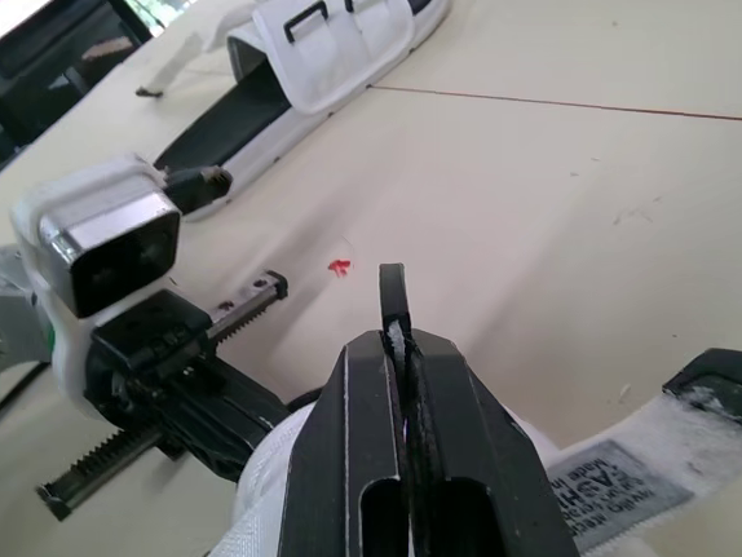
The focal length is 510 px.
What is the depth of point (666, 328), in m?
0.171
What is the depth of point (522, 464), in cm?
6.5
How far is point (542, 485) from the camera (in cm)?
6.3
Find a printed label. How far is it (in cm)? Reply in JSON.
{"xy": [606, 491], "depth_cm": 9.2}
